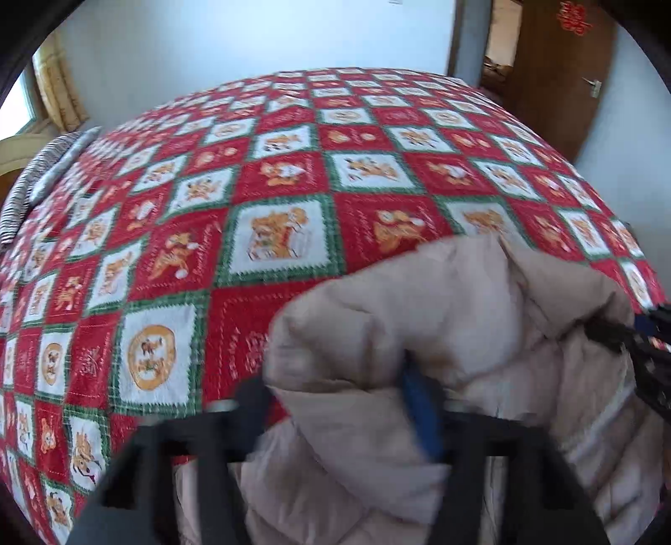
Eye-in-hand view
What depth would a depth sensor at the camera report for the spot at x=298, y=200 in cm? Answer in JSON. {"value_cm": 23.0}
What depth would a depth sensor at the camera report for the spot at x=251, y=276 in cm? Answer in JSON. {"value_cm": 18.4}
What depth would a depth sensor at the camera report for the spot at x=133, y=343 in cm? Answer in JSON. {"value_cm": 15.6}
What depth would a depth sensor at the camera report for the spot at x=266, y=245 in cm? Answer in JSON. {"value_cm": 19.9}
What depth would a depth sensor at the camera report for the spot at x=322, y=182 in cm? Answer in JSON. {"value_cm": 24.6}
